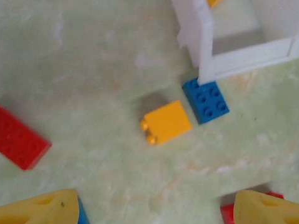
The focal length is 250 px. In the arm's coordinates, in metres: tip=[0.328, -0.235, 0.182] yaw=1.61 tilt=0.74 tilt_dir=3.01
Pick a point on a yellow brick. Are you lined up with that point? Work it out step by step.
Yellow brick: at (166, 122)
Where the gripper would land if lowered vertically: (133, 171)
Gap right in the picture ≈ 0.030 m
Gap up in the picture ≈ 0.047 m
Picture right, in the arm's axes = (cos(yaw), sin(yaw)) = (cos(1.61), sin(1.61)) = (-0.039, 0.999)
Picture up, in the arm's axes = (-sin(yaw), cos(yaw)) = (-0.999, -0.039)
Move = gap right · picture right + gap up · picture up = 0.030 · (-0.039, 0.999) + 0.047 · (-0.999, -0.039) = (-0.048, 0.028) m
Target = tip + move = (0.328, -0.235) + (-0.048, 0.028) = (0.280, -0.207) m
Length of the move = √((-0.048)² + 0.028²) = 0.056 m
Lined up (within 0.02 m)? 0.056 ≥ 0.02, so no
